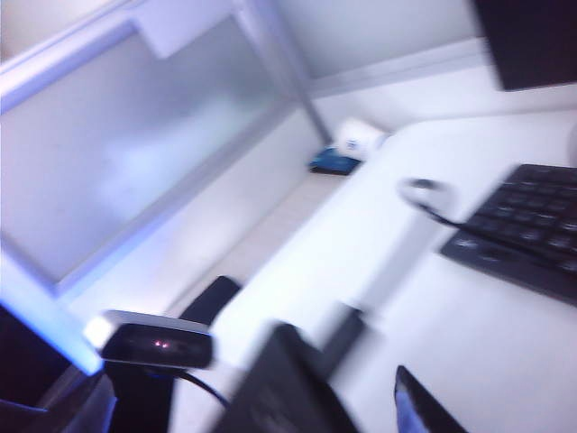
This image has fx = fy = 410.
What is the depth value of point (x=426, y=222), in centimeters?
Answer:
Point (x=426, y=222) lies at roughly 46.5 centimeters from the camera.
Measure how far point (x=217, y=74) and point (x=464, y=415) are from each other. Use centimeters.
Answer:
The straight-line distance between point (x=217, y=74) and point (x=464, y=415) is 66.5 centimeters.
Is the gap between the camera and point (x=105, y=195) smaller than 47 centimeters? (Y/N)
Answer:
N
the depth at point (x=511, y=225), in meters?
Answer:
The range from the camera to point (x=511, y=225) is 0.367 meters.
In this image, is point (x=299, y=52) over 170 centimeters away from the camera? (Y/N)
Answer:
N
